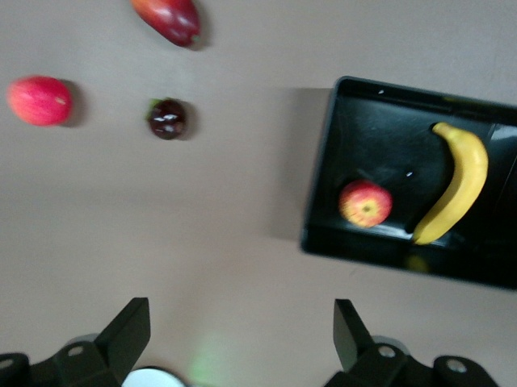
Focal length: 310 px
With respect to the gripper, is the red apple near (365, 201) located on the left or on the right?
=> Looks like right.
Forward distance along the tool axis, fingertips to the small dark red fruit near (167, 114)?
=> Still 30.4 cm.
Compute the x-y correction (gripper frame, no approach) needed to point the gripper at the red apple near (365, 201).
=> The in-plane displacement from the gripper axis to the red apple near (365, 201) amounts to 16.0 cm to the right and 3.0 cm up.
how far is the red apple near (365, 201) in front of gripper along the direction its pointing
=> 28.8 cm ahead.
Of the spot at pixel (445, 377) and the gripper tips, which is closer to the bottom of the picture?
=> The spot at pixel (445, 377) is closer to the bottom edge than the gripper tips.
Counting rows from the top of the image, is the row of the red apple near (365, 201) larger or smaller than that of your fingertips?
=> The row number is smaller for the red apple near (365, 201).
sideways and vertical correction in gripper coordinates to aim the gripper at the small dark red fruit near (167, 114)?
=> Move 12.6 cm to the left and 15.6 cm up.
